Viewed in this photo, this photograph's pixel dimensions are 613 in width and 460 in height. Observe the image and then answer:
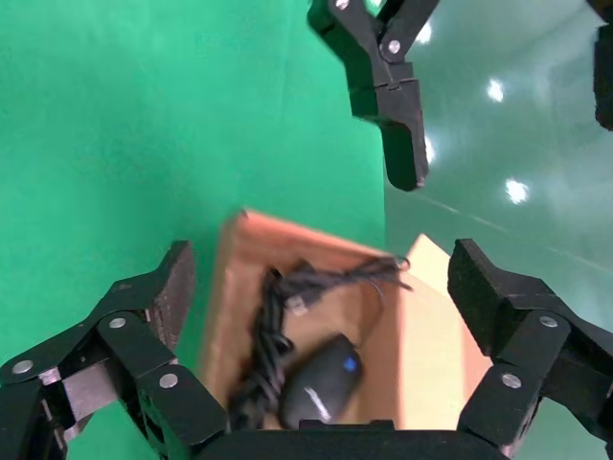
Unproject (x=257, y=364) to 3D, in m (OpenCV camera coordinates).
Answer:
(-0.043, 0.117, 0.361)

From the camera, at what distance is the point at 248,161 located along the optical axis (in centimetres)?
40.9

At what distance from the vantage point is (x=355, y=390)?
411 mm

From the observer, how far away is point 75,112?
338 mm

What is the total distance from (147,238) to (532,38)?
3199mm

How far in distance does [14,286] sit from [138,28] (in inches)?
10.04

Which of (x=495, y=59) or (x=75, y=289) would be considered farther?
(x=495, y=59)

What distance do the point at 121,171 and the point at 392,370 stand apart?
1.006 feet

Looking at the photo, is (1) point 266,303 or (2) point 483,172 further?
(2) point 483,172

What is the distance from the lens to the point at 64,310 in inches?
11.67

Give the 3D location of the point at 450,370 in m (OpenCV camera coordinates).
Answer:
(0.158, 0.154, 0.458)

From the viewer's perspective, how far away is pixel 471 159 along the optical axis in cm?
200.3

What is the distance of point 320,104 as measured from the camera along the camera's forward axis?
0.478m

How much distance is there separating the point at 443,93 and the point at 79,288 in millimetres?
2037

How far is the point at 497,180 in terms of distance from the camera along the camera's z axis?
2066 mm

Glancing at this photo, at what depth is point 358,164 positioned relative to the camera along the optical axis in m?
0.491

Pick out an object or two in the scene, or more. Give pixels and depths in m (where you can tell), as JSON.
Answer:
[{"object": "black power cord", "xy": [268, 354]}, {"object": "black mouse", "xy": [321, 379], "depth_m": 0.381}]
